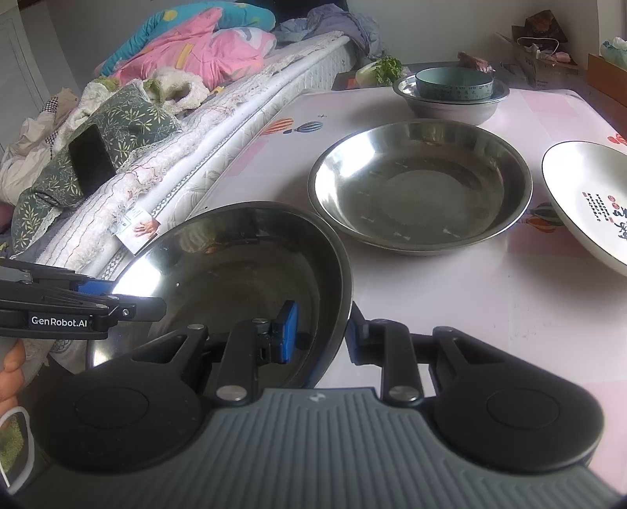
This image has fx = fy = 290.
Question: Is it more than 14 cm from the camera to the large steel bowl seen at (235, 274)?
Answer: Yep.

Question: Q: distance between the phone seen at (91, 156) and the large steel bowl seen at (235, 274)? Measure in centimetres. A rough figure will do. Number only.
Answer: 46

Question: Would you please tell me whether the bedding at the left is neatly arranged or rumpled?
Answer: The bedding is rumpled.

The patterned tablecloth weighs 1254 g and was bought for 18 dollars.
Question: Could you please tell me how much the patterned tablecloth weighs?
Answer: 1254 g

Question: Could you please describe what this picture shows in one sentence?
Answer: A black gripper holds the rim of a shiny metal bowl beside a table with more bowls on it, with a bed piled with bedding to the left.

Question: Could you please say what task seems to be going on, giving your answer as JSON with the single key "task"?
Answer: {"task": "handling a metal bowl with a gripper"}

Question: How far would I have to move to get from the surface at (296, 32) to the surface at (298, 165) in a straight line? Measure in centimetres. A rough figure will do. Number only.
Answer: 133

